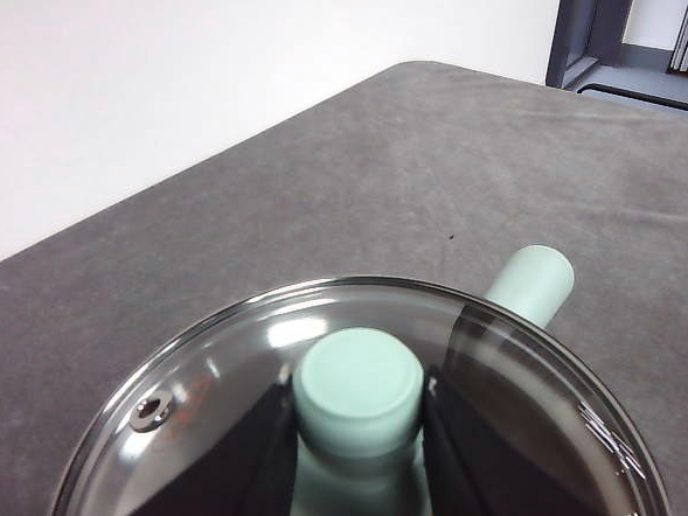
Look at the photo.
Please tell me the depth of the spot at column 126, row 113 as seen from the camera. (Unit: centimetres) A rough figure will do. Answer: 51 cm
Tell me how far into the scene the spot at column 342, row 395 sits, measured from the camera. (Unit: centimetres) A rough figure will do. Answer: 11 cm
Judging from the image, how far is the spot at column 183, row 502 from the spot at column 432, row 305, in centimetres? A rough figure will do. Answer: 13 cm
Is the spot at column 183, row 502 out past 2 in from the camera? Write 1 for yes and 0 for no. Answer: 1
